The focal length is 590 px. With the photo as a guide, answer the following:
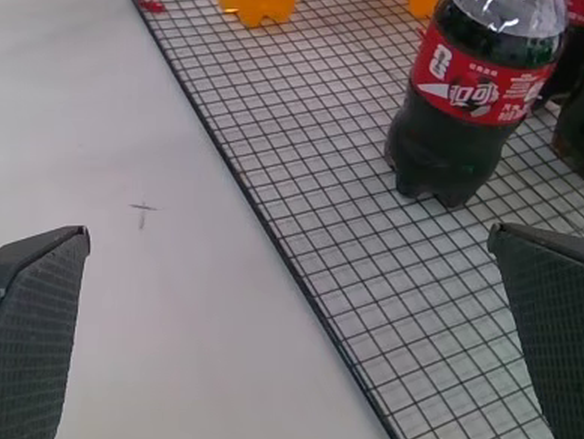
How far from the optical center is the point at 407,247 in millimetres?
323

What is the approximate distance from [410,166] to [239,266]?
11.4 centimetres

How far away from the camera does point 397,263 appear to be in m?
0.315

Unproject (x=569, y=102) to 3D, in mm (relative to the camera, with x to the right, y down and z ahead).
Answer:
(170, -72, 377)

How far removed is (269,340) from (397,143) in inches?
5.43

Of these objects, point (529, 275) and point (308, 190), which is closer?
point (529, 275)

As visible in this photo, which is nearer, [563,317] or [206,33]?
[563,317]

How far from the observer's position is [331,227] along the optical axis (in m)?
0.323

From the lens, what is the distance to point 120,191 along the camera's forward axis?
31.1 centimetres

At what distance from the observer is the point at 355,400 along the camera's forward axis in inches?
10.19

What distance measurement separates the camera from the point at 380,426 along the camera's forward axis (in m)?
0.253

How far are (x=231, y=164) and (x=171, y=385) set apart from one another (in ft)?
0.449

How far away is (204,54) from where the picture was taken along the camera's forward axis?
407 millimetres

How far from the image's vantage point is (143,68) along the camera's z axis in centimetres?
38.5

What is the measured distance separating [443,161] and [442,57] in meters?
0.060

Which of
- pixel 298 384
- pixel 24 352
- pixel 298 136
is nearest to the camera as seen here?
pixel 24 352

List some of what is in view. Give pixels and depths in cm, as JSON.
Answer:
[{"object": "cola bottle", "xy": [478, 69], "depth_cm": 28.4}]

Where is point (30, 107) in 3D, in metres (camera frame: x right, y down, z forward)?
(-0.157, -0.067, 0.341)
